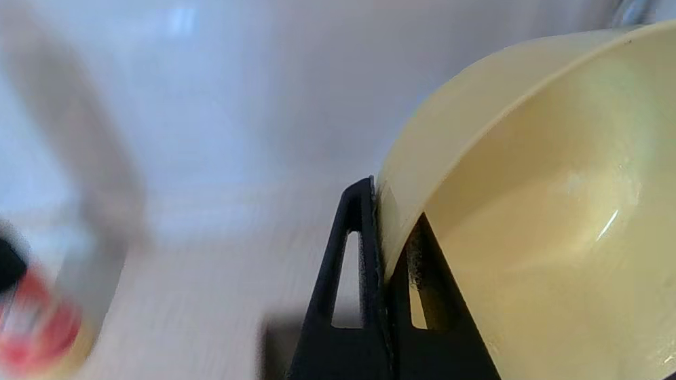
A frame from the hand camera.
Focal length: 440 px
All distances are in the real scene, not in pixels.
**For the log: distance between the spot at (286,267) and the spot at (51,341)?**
Roughly 170 millimeters.

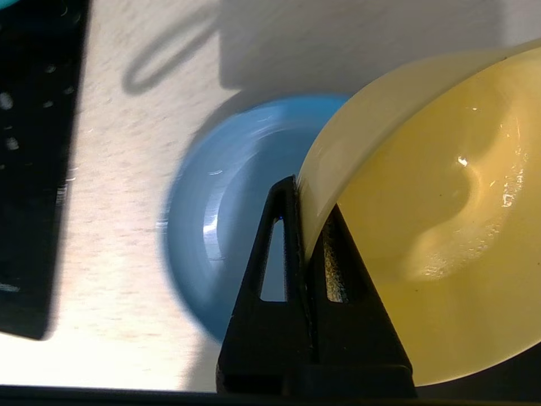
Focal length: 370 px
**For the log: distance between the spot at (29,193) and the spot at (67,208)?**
Roughly 27 millimeters.

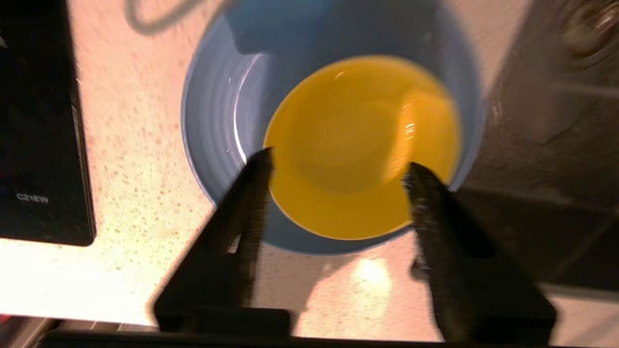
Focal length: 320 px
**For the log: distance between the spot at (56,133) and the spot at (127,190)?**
Roughly 60 millimeters.

